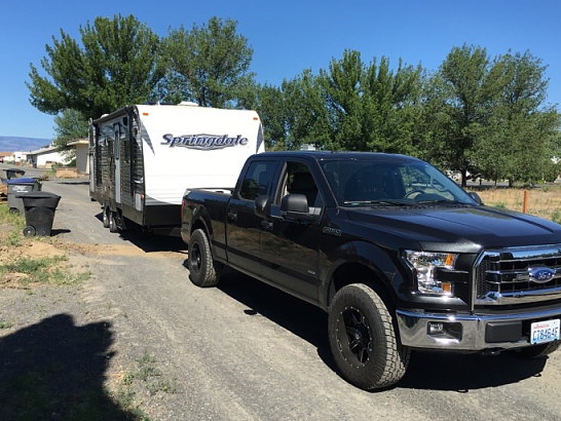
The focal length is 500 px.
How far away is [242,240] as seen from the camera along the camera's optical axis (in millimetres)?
6175

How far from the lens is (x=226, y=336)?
5.37 m

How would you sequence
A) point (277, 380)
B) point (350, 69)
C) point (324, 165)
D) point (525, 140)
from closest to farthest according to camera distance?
point (277, 380)
point (324, 165)
point (350, 69)
point (525, 140)

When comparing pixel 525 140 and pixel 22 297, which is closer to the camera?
pixel 22 297

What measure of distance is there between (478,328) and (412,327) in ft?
1.48

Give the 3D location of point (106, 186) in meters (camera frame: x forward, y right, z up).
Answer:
(13.15, -4.53, 0.63)

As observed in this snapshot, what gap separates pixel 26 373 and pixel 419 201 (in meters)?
3.85

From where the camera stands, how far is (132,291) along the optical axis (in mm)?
7203

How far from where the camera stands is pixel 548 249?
12.3 ft

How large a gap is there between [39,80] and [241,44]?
50.2ft

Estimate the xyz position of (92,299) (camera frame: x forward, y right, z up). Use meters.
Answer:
(6.72, -2.50, -1.18)

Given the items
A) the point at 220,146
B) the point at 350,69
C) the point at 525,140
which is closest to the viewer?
the point at 220,146

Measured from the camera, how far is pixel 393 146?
111 feet

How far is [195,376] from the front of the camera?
4.30 metres

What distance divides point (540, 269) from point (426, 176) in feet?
6.27

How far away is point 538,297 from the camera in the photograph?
371 cm

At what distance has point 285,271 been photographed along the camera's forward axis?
5279 mm

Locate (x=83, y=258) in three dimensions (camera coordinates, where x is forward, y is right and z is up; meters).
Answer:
(9.52, -3.71, -0.90)

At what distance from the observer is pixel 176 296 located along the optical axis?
6.99 m

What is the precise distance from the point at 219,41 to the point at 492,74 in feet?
73.7

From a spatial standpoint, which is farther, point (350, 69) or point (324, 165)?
point (350, 69)

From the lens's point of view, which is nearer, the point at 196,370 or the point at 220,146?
the point at 196,370

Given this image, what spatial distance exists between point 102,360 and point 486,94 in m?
43.2
